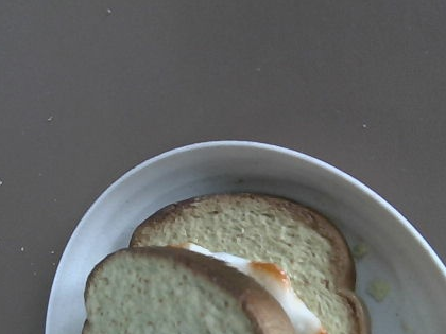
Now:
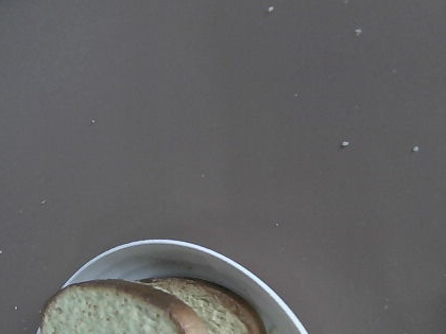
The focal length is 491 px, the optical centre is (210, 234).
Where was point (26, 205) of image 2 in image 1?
[26, 121]
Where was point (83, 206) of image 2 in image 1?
[99, 114]
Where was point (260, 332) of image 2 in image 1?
[347, 249]
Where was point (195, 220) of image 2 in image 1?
[249, 115]
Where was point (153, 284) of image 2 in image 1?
[201, 198]
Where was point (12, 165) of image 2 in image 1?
[6, 75]
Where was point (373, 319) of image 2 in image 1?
out of view
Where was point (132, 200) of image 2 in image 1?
[162, 100]
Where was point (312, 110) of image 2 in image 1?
out of view
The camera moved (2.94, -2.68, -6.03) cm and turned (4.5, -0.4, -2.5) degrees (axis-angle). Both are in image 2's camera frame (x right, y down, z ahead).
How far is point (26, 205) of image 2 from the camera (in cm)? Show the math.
Match in image 1: (26, 121)
Lens distortion: small
Corrected for the turn = (26, 121) rotated by (-4.5, 0.4, 2.5) degrees = (37, 154)
Parallax in y = 154 - 205 = -51 px
Pixels from centre = 154 - 234 = -80 px
Depth = (focal length * move down - pixels from centre * move ahead) / parallax = (491 * (-2.68) - (-80) * (-6.03)) / (-51) = (-1315.88 - 482.4) / (-51) = -1798.28 / (-51) = 35.3 cm
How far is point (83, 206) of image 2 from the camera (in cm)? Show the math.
Match in image 1: (99, 114)
Lens distortion: small
Corrected for the turn = (99, 114) rotated by (-4.5, 0.4, 2.5) degrees = (109, 150)
Parallax in y = 150 - 206 = -56 px
Pixels from centre = 150 - 234 = -84 px
Depth = (focal length * move down - pixels from centre * move ahead) / parallax = (491 * (-2.68) - (-84) * (-6.03)) / (-56) = (-1315.88 - 506.52) / (-56) = -1822.4 / (-56) = 32.5 cm
